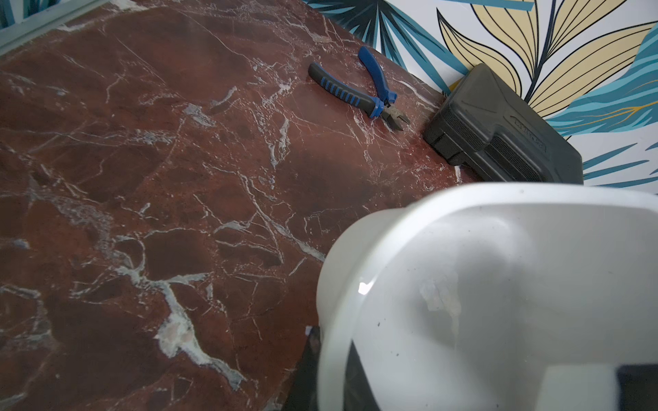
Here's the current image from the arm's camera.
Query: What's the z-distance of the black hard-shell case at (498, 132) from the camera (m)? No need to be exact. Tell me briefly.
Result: 0.31 meters, roughly.
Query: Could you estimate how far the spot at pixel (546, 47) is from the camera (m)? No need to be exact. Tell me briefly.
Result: 0.36 meters from the camera.
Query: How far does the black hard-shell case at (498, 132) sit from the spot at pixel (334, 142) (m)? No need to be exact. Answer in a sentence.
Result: That's roughly 0.22 meters.
